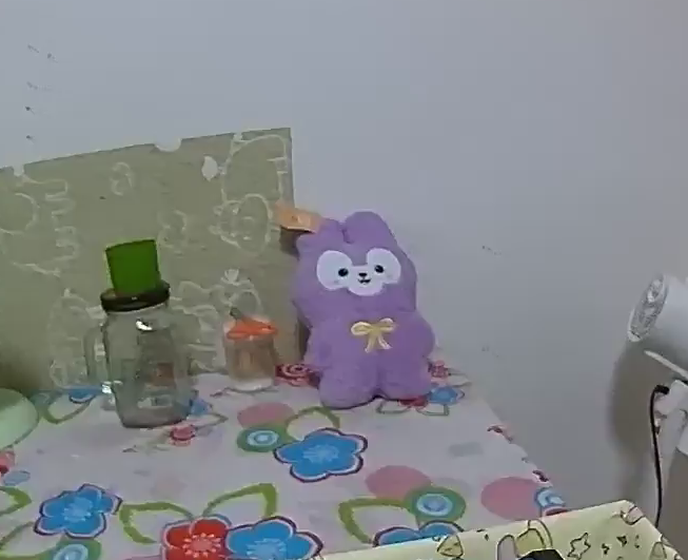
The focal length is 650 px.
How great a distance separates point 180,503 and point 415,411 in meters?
0.26

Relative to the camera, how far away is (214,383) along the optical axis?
74.5cm

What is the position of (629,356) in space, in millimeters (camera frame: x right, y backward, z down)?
(426, -893, 100)

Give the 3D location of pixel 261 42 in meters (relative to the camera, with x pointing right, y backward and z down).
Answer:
(-0.086, -0.714, -0.276)

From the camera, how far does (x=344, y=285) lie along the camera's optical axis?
0.69 meters

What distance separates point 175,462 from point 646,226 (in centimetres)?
69.8

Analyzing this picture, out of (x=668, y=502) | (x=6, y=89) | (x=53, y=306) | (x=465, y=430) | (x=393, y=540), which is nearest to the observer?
(x=393, y=540)

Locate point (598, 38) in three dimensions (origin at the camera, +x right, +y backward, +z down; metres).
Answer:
(0.347, -0.781, -0.326)

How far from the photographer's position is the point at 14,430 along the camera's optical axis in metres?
0.63

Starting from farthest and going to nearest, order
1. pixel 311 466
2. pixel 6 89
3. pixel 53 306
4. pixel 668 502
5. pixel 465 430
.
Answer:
pixel 668 502 → pixel 53 306 → pixel 6 89 → pixel 465 430 → pixel 311 466

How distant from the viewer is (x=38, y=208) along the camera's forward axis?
0.71m

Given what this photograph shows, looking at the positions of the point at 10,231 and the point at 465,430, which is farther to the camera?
the point at 10,231

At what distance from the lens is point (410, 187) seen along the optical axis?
783 millimetres

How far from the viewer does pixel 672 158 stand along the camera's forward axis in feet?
2.75

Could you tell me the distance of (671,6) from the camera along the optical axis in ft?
2.58

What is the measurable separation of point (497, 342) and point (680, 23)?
21.24 inches

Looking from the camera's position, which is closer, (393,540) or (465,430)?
(393,540)

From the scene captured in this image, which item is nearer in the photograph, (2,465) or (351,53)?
(2,465)

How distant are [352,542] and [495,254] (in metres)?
0.48

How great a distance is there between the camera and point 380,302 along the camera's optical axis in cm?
68.0

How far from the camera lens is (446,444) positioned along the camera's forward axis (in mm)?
580

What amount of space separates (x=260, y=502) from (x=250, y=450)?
89 mm

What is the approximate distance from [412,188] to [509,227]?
0.456 feet
